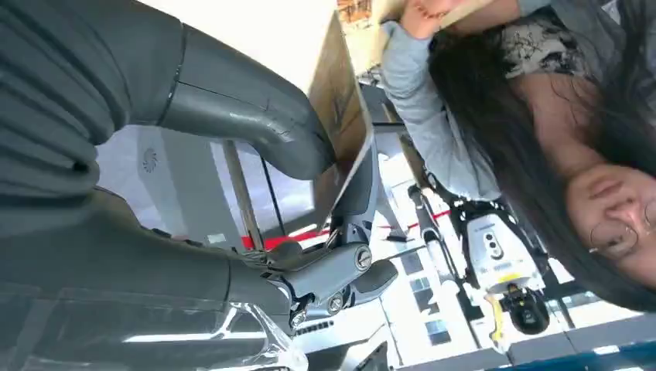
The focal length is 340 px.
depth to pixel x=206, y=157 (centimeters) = 124.0
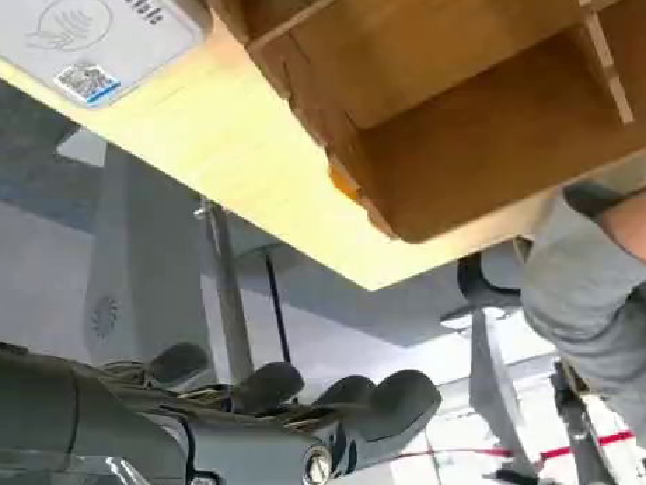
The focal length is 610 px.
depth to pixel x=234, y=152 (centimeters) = 40.6
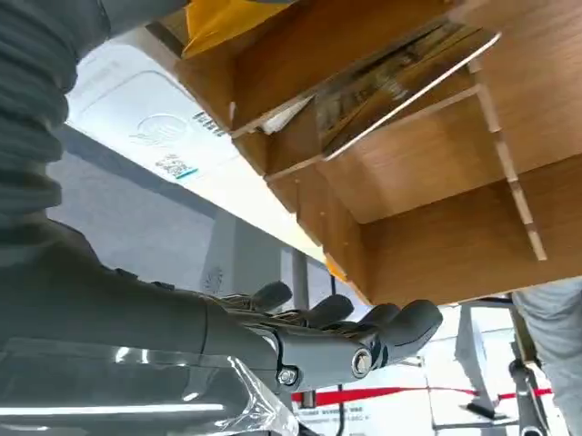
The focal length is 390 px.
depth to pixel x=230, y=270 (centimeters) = 121.7
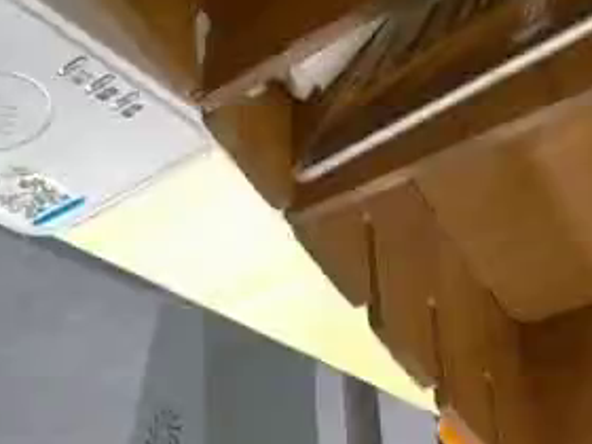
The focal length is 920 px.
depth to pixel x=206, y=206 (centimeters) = 31.3
